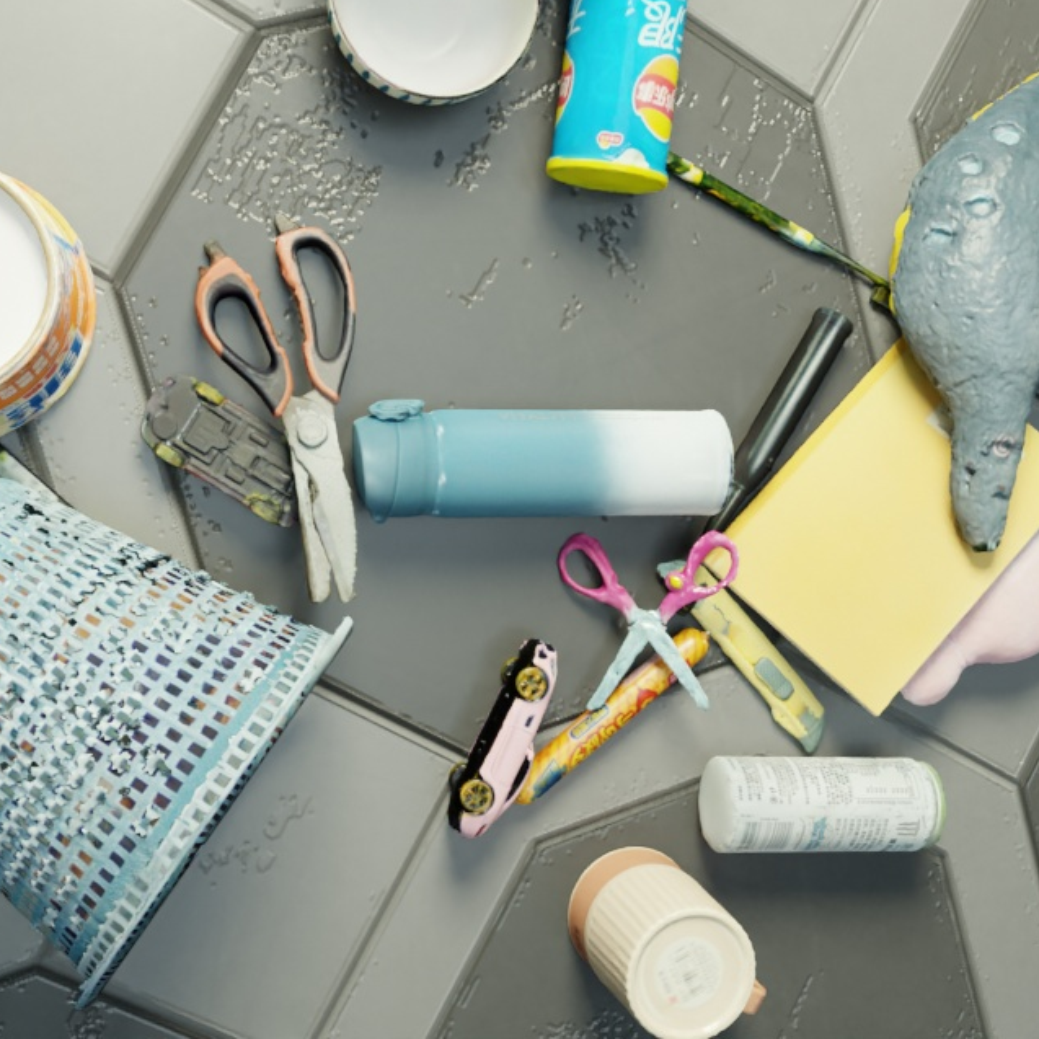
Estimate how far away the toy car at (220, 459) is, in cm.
83.8
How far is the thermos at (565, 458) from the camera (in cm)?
86.9
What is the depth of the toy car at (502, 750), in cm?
87.8
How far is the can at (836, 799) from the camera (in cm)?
93.4
